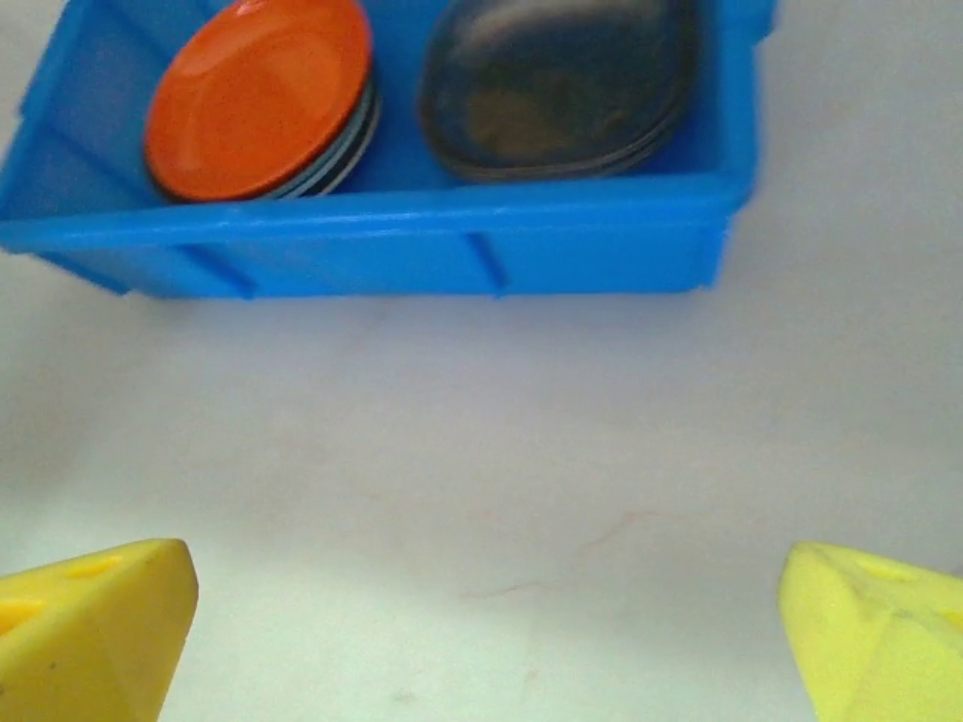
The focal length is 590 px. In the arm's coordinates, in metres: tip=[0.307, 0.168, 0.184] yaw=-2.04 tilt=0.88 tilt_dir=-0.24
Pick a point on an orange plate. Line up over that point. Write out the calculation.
Orange plate: pixel (262, 89)
Spot straight below the gripper: (592, 590)
Error right in the picture: about -0.173 m
Error up in the picture: about 0.282 m
Picture right, in the arm's axes = (cos(yaw), sin(yaw)) = (cos(-2.04), sin(-2.04)) = (-0.452, -0.892)
Picture up, in the arm's axes = (-sin(yaw), cos(yaw)) = (0.892, -0.452)
Move = error right * picture right + error up * picture up = -0.173 * (-0.452, -0.892) + 0.282 * (0.892, -0.452) = (0.330, 0.027) m
Goal = tip + move = (0.307, 0.168) + (0.330, 0.027) = (0.637, 0.195) m
Distance to move = sqrt(0.330^2 + 0.027^2) = 0.331 m
Already lined up (within 0.02 m)? 0.331 >= 0.02, so no
